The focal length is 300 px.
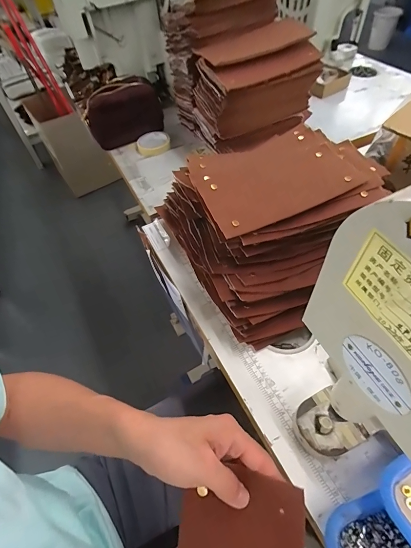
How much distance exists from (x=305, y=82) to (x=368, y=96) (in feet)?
1.268

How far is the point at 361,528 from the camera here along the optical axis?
1.081ft

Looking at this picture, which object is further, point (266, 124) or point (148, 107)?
point (148, 107)

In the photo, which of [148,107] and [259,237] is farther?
[148,107]

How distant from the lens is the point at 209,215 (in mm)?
452

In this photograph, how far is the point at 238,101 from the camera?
2.025 feet

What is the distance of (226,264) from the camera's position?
475 millimetres

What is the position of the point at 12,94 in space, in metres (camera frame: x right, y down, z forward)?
(-1.178, -1.097, 1.848)

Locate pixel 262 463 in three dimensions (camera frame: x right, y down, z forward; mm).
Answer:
(53, 174, 277)

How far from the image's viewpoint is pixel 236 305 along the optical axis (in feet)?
1.515

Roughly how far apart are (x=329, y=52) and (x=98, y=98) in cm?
80.6

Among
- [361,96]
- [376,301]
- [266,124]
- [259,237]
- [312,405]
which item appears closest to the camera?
[376,301]

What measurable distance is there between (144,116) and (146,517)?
0.844 meters

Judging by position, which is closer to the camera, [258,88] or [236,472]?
[236,472]

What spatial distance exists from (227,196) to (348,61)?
3.184 ft

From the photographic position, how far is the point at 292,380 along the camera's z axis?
44.2cm

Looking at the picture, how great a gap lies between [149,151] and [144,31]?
347mm

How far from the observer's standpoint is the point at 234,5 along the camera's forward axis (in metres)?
0.645

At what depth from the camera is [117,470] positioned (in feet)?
1.644

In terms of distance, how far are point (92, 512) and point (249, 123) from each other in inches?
29.61

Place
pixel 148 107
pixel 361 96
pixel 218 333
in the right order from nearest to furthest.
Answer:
pixel 218 333 → pixel 148 107 → pixel 361 96

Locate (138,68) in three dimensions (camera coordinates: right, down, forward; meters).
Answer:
(-0.200, -0.614, 0.902)

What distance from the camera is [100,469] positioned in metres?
0.509
